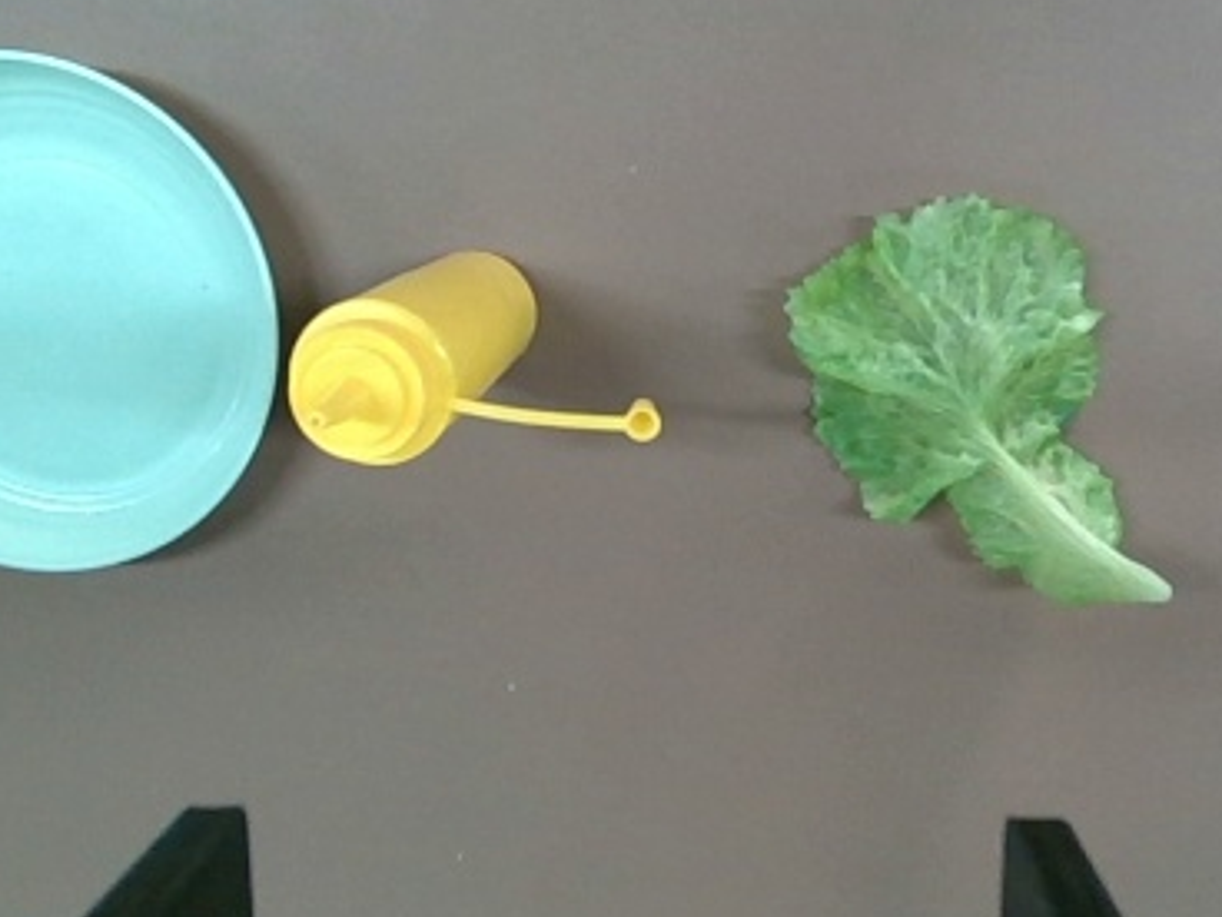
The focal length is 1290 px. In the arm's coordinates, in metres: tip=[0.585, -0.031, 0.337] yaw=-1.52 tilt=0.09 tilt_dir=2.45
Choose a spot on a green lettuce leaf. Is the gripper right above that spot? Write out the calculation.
Green lettuce leaf: at (948, 347)
Going straight down, the gripper lands at: (738, 373)
Offset right in the picture ≈ 0.078 m
Offset up in the picture ≈ 0.013 m
Picture right, in the arm's axes = (cos(yaw), sin(yaw)) = (cos(-1.52), sin(-1.52)) = (0.051, -0.999)
Picture up, in the arm's axes = (-sin(yaw), cos(yaw)) = (0.999, 0.051)
Move = offset right · picture right + offset up · picture up = 0.078 · (0.051, -0.999) + 0.013 · (0.999, 0.051) = (0.017, -0.077) m
Goal = tip + move = (0.585, -0.031) + (0.017, -0.077) = (0.602, -0.108) m
Length of the move = √(0.017² + (-0.077)²) = 0.079 m
Lined up (within 0.02 m)? 0.079 ≥ 0.02, so no
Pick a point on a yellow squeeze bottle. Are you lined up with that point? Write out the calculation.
Yellow squeeze bottle: at (400, 357)
Going straight down, the gripper lands at: (738, 373)
Offset right in the picture ≈ -0.087 m
Offset up in the picture ≈ 0.031 m
Picture right, in the arm's axes = (cos(yaw), sin(yaw)) = (cos(-1.52), sin(-1.52)) = (0.051, -0.999)
Picture up, in the arm's axes = (-sin(yaw), cos(yaw)) = (0.999, 0.051)
Move = offset right · picture right + offset up · picture up = -0.087 · (0.051, -0.999) + 0.031 · (0.999, 0.051) = (0.027, 0.088) m
Goal = tip + move = (0.585, -0.031) + (0.027, 0.088) = (0.612, 0.057) m
Length of the move = √(0.027² + 0.088²) = 0.092 m
Lined up (within 0.02 m)? 0.092 ≥ 0.02, so no
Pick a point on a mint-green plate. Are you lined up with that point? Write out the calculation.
Mint-green plate: at (24, 313)
Going straight down, the gripper lands at: (738, 373)
Offset right in the picture ≈ -0.280 m
Offset up in the picture ≈ 0.025 m
Picture right, in the arm's axes = (cos(yaw), sin(yaw)) = (cos(-1.52), sin(-1.52)) = (0.051, -0.999)
Picture up, in the arm's axes = (-sin(yaw), cos(yaw)) = (0.999, 0.051)
Move = offset right · picture right + offset up · picture up = -0.280 · (0.051, -0.999) + 0.025 · (0.999, 0.051) = (0.011, 0.281) m
Goal = tip + move = (0.585, -0.031) + (0.011, 0.281) = (0.596, 0.250) m
Length of the move = √(0.011² + 0.281²) = 0.281 m
Lined up (within 0.02 m)? 0.281 ≥ 0.02, so no
